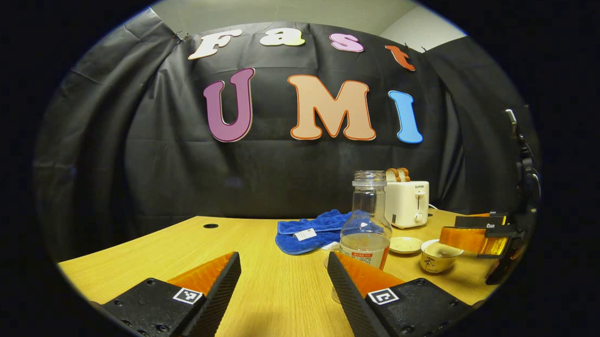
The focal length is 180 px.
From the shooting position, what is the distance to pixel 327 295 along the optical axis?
168 millimetres

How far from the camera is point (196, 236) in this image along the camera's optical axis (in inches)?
14.64

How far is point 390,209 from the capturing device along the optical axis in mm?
482

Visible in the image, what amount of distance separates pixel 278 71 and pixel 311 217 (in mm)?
685

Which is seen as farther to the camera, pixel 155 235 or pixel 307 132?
pixel 307 132

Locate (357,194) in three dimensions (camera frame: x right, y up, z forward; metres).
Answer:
(0.061, -0.031, 0.172)

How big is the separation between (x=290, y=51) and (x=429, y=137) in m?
0.812

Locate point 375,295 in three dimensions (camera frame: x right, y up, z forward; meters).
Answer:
(0.044, -0.076, 0.062)

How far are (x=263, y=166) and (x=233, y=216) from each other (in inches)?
9.59

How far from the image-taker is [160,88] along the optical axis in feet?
1.860

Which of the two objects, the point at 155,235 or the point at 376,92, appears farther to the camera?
the point at 376,92

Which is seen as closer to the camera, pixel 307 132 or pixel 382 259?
pixel 382 259

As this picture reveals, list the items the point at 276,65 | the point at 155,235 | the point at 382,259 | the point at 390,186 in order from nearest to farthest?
1. the point at 382,259
2. the point at 155,235
3. the point at 390,186
4. the point at 276,65

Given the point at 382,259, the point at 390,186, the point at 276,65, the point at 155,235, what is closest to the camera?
the point at 382,259

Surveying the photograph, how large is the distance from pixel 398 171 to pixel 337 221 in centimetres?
29.4

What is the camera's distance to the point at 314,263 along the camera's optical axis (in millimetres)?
268

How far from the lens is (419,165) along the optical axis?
25.86 inches

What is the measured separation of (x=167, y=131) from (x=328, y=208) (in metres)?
0.759

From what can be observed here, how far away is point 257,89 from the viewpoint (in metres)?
0.601

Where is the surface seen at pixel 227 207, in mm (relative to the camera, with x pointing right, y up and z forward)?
(-269, -163, 581)

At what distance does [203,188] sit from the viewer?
569mm

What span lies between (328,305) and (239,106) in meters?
0.694

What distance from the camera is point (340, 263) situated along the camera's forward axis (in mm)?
119
